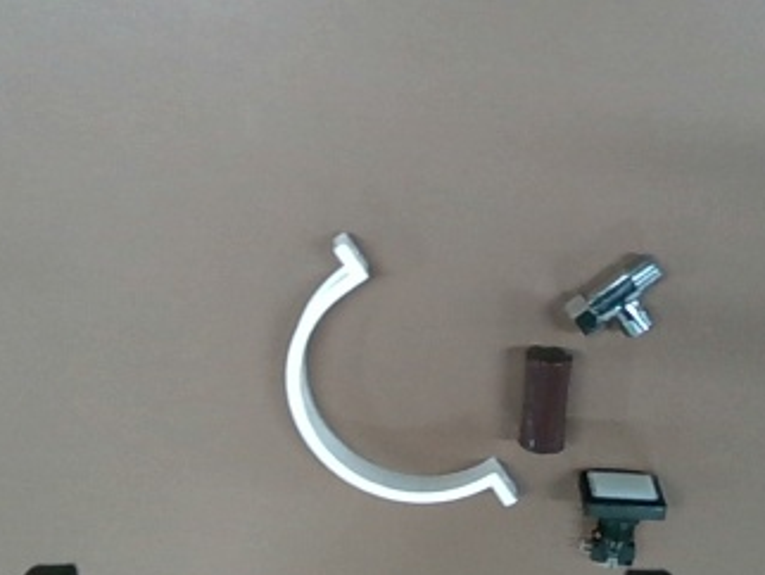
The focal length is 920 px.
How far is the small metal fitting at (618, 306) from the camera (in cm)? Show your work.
Real span ≈ 5.8 cm
Endpoints: (583, 334), (660, 275)
Span in the image = √((660 - 583)² + (334 - 275)²) = 97 px
Depth = focal length · real span / span in the image = 920 · 5.8 / 97 = 55.0 cm
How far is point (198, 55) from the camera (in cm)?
53.4
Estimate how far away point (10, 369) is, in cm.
59.0
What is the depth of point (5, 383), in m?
0.593
